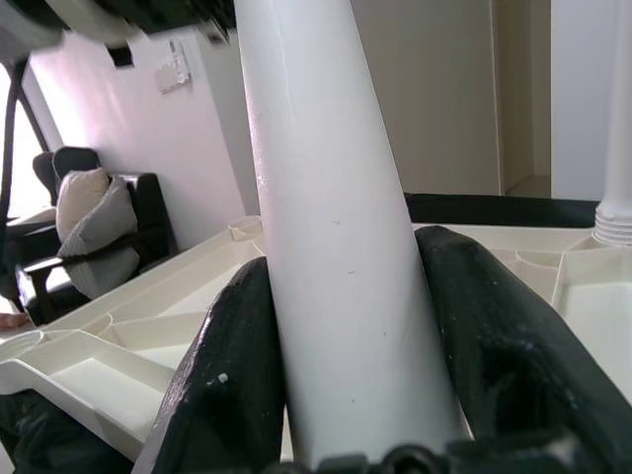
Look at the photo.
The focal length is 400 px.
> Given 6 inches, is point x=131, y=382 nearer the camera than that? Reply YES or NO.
NO.
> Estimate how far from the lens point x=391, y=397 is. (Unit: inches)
2.7 inches.
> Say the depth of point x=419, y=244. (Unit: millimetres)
83 millimetres.
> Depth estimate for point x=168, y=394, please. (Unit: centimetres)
6.2 centimetres.
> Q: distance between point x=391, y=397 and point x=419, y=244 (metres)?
0.031 metres.
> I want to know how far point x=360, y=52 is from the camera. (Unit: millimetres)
94 millimetres.
